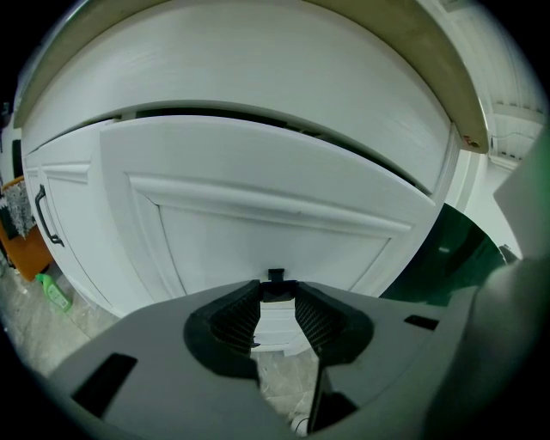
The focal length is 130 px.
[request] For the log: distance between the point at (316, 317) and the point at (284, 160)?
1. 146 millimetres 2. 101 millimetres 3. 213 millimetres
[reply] 2.
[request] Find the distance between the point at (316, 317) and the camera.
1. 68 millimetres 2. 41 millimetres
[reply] 1.
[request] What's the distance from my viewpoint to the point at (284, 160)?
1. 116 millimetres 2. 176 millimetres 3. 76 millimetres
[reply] 3.
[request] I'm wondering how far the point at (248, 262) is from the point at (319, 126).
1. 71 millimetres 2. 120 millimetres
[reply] 2.
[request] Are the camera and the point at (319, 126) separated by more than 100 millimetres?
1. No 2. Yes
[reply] 1.
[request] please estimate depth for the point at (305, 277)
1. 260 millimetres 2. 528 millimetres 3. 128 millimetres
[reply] 3.
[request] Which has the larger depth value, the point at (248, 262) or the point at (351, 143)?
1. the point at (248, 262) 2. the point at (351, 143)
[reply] 1.
